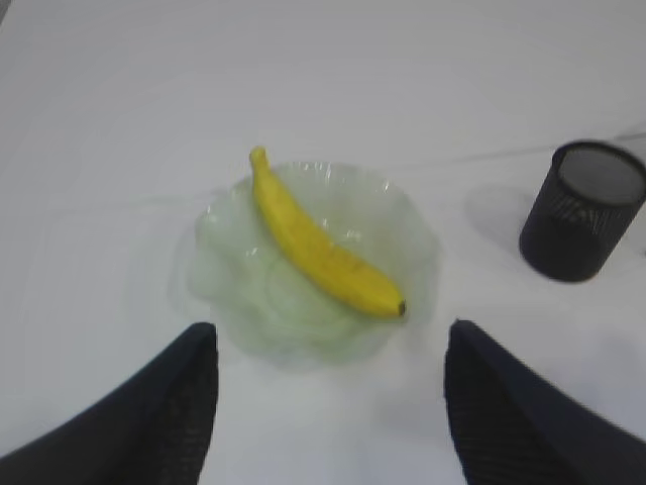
For alignment with the pale green plate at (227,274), the direction of travel is left.
Only counting the approach direction, the yellow banana is forward of the fingertip plane by 0.32 m.
